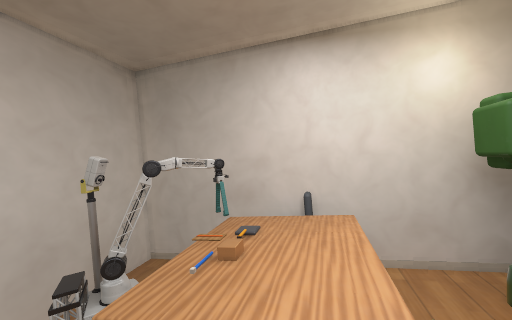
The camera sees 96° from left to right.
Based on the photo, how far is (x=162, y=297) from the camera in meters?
1.136

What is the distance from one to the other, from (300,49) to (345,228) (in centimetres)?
215.6

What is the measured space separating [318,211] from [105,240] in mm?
2626

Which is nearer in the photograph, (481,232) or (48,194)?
(48,194)

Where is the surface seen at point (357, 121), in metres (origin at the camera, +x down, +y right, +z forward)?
(-0.452, 1.191, 2.698)

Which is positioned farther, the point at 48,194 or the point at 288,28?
the point at 288,28

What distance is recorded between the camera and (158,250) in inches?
136.68

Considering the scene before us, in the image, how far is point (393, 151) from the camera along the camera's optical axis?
260.9cm

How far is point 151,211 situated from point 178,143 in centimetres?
112.9

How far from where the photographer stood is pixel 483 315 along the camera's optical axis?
1.813 m

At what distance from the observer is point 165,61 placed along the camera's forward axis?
3.237 meters

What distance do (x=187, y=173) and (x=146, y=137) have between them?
0.870 meters

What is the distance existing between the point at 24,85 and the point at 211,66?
194.0 cm

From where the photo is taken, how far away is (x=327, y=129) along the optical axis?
2788mm

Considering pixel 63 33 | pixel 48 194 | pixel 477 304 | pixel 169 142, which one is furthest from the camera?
pixel 169 142

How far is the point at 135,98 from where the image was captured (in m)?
3.452

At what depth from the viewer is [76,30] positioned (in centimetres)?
236.4

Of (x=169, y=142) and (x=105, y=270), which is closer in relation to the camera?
(x=105, y=270)

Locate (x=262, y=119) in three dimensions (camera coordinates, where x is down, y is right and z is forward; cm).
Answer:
(-52.7, 8.5, 299.4)

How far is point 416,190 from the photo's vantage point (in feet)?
8.403

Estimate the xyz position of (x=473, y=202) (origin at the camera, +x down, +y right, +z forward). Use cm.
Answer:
(44.9, 229.6, 242.8)

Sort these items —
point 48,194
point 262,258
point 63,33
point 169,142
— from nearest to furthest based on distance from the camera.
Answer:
point 262,258, point 48,194, point 63,33, point 169,142

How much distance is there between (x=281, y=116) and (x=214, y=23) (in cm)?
127.5
